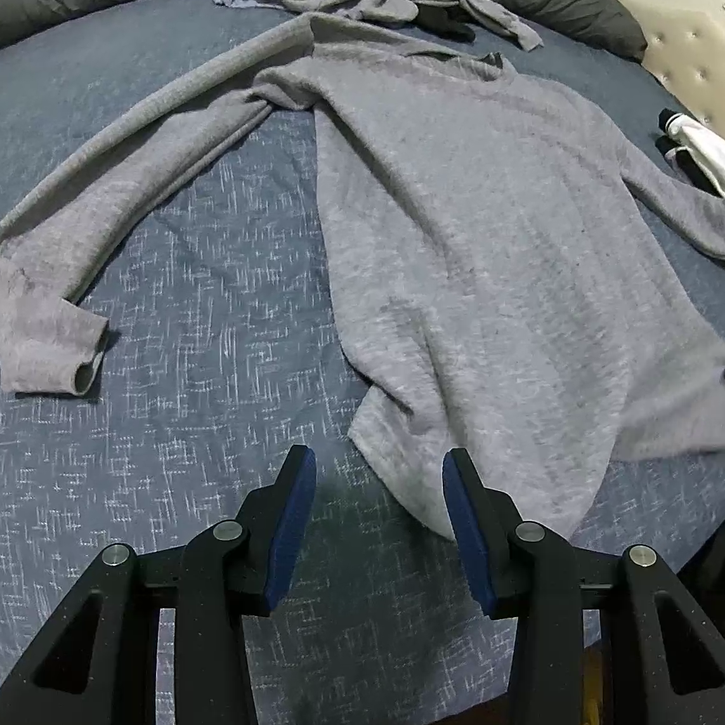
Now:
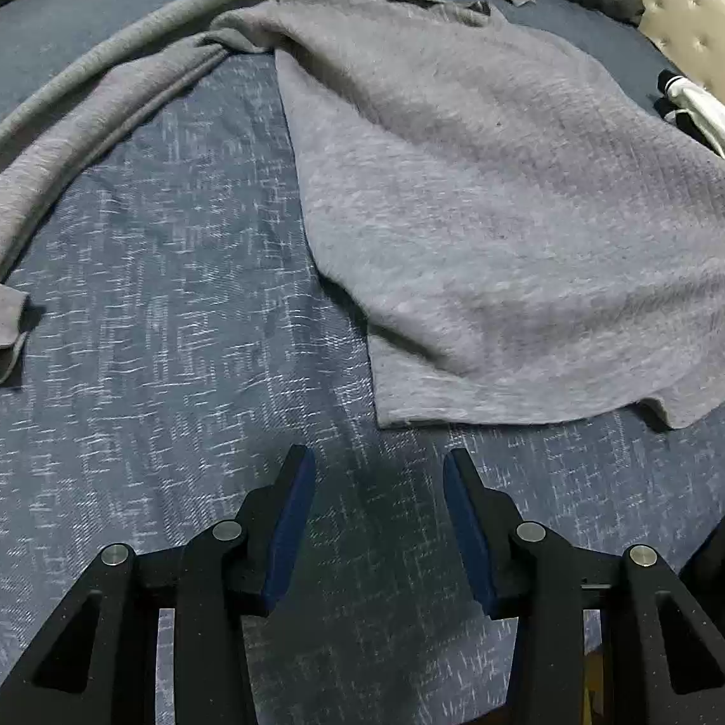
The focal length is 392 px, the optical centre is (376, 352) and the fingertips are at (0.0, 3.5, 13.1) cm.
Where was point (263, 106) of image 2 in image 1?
[308, 163]
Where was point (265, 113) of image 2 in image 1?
[310, 170]
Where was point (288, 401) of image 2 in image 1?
[342, 417]
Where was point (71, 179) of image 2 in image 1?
[139, 220]
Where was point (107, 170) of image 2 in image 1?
[172, 214]
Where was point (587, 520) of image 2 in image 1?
[586, 520]
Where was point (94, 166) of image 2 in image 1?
[160, 209]
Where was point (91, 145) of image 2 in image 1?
[158, 190]
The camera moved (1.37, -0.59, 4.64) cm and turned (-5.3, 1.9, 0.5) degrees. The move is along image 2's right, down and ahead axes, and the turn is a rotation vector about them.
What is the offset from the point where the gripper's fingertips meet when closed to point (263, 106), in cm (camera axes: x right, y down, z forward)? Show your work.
Same point in image 1: (308, 163)
Lens distortion: too large to triangulate
Depth by eye ≈ 24.1 cm
Right of the camera ≈ -8.4 cm
Down from the camera ≈ -18.4 cm
Offset = (right, down, depth) - fingertips = (-8.4, -18.4, 24.1) - (0.0, 3.5, 13.1) = (-8.4, -21.9, 11.0) cm
Would the fingertips close on that exact spot? no
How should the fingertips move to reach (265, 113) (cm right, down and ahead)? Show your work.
Same point in image 1: (310, 170)
Lens distortion: too large to triangulate
Depth by eye ≈ 23.9 cm
Right of the camera ≈ -8.1 cm
Down from the camera ≈ -17.4 cm
Offset = (right, down, depth) - fingertips = (-8.1, -17.4, 23.9) - (0.0, 3.5, 13.1) = (-8.1, -20.9, 10.8) cm
Would the fingertips close on that exact spot? no
